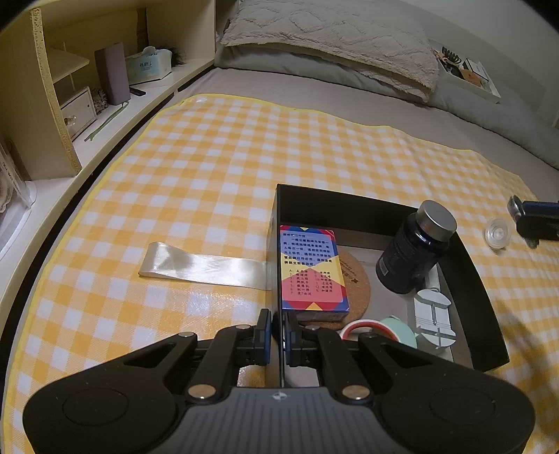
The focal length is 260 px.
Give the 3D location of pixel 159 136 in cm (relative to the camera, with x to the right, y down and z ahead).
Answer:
(-19.5, -19.4, 36.2)

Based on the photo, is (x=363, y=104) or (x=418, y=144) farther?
(x=363, y=104)

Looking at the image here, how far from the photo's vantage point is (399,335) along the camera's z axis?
20.3 centimetres

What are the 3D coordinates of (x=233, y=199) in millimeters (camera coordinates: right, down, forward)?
(-54, -65, 297)

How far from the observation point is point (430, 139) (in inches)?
20.99

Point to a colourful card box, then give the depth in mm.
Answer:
(309,269), 217 mm

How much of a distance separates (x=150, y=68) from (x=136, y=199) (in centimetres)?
48.1

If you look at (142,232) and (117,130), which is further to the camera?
(117,130)

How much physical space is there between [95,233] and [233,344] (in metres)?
0.24

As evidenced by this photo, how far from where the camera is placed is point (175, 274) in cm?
21.7

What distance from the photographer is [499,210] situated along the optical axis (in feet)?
1.26

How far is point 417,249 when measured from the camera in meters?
0.21

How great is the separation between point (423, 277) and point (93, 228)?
14.10 inches

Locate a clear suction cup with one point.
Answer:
[496, 232]

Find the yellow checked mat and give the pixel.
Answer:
[210,167]

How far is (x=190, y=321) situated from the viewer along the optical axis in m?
0.20

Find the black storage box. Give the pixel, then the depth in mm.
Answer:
(349, 206), 240 mm

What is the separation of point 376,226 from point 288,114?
1.129ft

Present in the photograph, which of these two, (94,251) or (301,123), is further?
(301,123)

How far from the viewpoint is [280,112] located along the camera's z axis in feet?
1.55

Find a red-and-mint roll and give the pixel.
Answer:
(377, 330)

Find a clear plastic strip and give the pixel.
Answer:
[206,267]

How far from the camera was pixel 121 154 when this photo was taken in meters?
0.34
